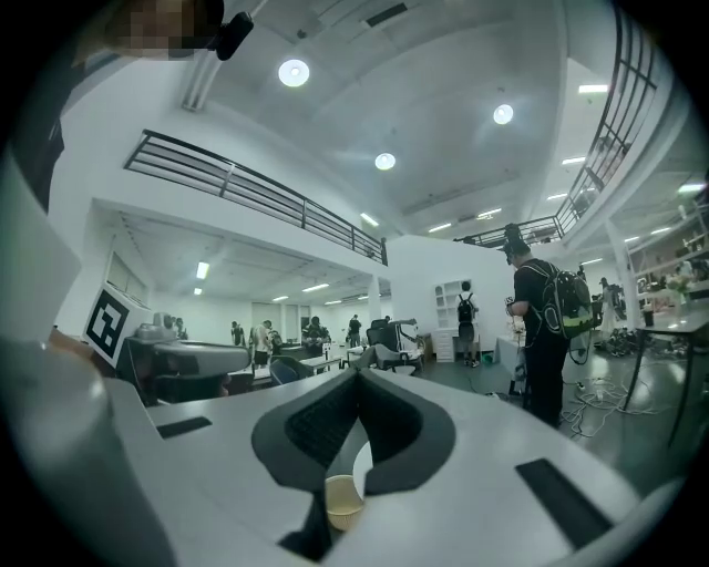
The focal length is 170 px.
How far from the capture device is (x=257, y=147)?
2.619 meters

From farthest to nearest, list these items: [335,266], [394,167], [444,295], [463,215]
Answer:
[463,215] → [394,167] → [444,295] → [335,266]

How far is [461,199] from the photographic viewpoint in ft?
21.002

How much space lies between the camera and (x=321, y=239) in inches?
128.00

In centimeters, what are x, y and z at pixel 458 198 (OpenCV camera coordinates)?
(447.3, -385.7, 636.7)

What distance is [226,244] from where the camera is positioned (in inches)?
100.68

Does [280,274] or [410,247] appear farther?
[410,247]

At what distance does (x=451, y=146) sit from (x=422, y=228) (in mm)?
4887

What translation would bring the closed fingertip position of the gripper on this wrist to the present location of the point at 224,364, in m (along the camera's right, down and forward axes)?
(-0.128, 0.028, 0.026)

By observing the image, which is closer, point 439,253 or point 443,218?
point 439,253

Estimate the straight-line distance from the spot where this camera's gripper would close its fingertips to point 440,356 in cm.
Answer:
439.4

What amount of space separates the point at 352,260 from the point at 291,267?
5.038ft

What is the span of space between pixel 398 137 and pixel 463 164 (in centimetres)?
269.4

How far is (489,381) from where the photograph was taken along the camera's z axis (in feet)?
6.722

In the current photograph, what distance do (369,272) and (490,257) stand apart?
10.691 feet

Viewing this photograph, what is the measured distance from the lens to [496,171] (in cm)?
453.7

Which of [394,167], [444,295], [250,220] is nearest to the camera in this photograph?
[250,220]

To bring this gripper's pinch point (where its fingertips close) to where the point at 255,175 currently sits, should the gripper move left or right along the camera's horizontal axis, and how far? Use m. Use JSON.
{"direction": "left", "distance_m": 1.742}

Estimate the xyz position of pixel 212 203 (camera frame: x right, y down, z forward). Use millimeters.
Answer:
(-1942, -1087, 1674)

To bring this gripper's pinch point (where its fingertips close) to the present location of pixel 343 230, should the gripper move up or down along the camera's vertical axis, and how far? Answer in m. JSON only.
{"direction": "up", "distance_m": 1.485}

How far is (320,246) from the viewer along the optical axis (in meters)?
3.209

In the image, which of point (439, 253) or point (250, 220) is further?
point (439, 253)

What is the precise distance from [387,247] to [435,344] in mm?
3453

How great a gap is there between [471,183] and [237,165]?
7.658 metres

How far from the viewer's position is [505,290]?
3.341 meters

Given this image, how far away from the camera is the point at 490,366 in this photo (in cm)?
266.9

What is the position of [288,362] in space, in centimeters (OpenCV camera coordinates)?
(-73.8, 82.9, 160.9)
